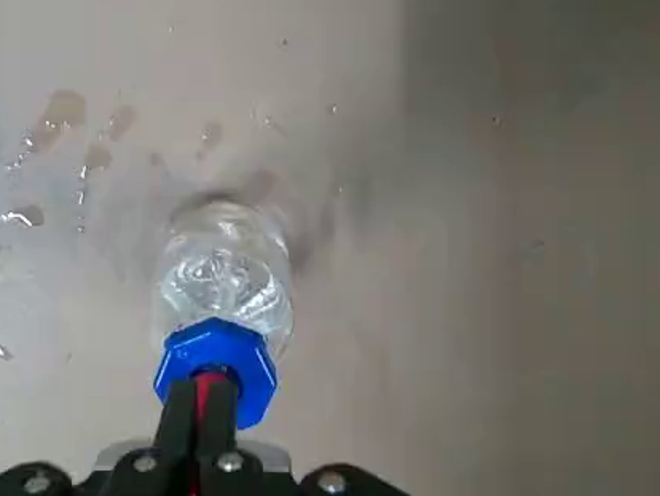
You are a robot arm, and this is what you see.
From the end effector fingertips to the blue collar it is 0.8 inches.
